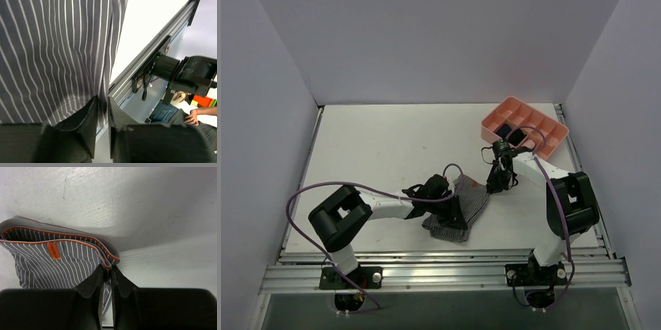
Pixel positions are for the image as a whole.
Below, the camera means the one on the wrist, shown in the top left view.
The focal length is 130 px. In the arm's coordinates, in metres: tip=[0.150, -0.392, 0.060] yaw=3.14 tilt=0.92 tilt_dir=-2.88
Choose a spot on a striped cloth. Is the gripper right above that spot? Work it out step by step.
Striped cloth: pixel (61, 61)
Going straight down, the gripper lands at: (102, 97)
Error right in the picture ≈ -0.015 m
Error up in the picture ≈ 0.038 m
Picture right, in the arm's axes = (cos(yaw), sin(yaw)) = (cos(3.14), sin(3.14)) = (-1.000, 0.002)
Picture up, in the arm's axes = (-sin(yaw), cos(yaw)) = (-0.002, -1.000)
Move = error right × picture right + error up × picture up = -0.015 × (-1.000, 0.002) + 0.038 × (-0.002, -1.000) = (0.015, -0.038) m
Target = tip + move = (0.150, -0.392) + (0.015, -0.038) = (0.165, -0.430) m
Distance to move = √(0.015² + (-0.038)²) = 0.041 m
Lined up (within 0.02 m)? 0.041 ≥ 0.02, so no
